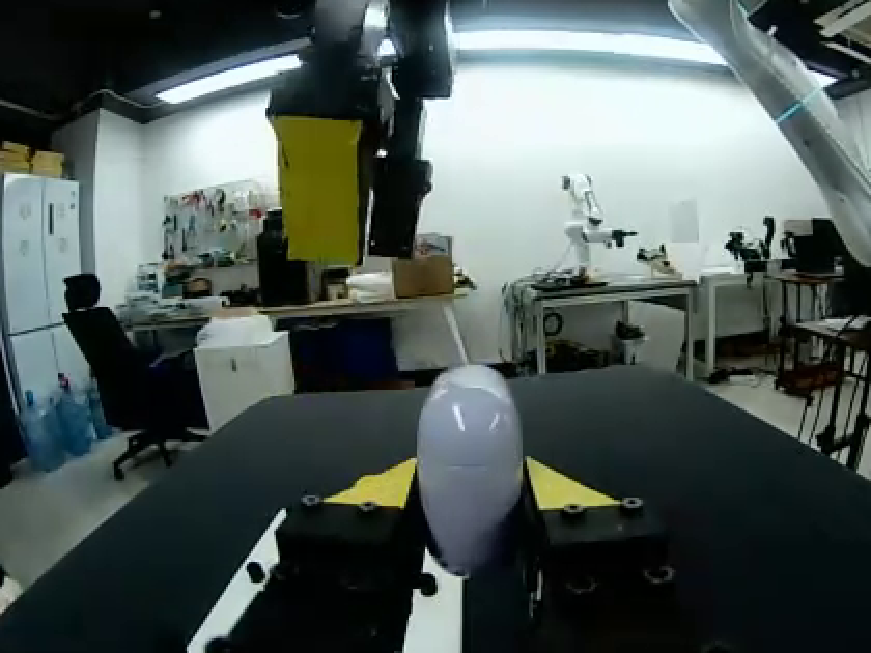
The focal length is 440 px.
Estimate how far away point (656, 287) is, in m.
2.277
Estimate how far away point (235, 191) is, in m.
2.985
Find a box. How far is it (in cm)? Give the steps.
Pixel: (428, 274)
Opposite edges: (392, 279), (452, 273)
Span in pixels = sqrt((452 - 392)**2 + (279 - 273)**2) = 60 px
Physical span ~ 34.9 cm
Depth = focal length * physical span / span in pixels = 440 * 34.9 / 60 = 255.9 cm
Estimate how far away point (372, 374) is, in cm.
280.4
